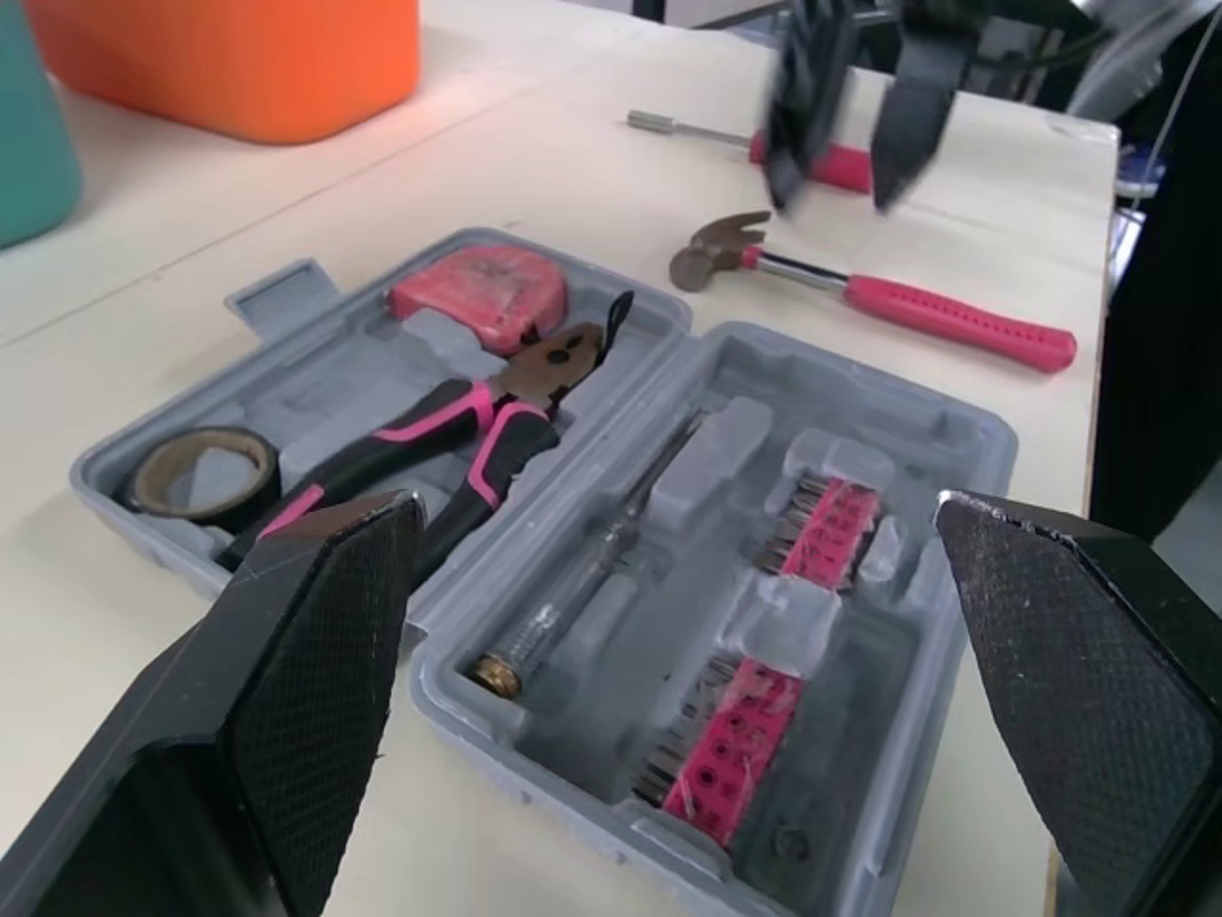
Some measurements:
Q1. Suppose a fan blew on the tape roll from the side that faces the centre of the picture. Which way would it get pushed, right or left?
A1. Left.

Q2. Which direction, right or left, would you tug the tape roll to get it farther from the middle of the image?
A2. Left.

